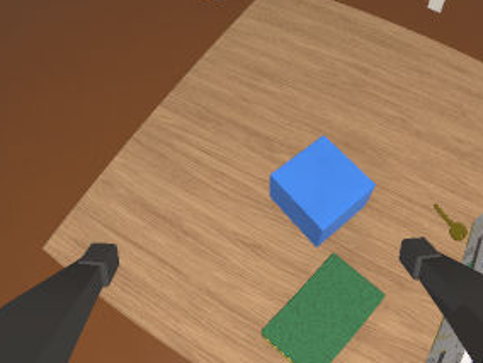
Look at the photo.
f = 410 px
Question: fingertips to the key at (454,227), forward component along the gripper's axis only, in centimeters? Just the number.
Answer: 23.2

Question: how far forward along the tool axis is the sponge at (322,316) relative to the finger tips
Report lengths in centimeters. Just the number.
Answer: 15.3

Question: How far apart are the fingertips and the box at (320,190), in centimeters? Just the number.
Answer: 24.5

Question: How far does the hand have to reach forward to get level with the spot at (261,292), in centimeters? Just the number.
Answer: 20.6

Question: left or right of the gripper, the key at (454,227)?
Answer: right

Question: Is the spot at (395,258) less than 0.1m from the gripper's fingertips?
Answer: no

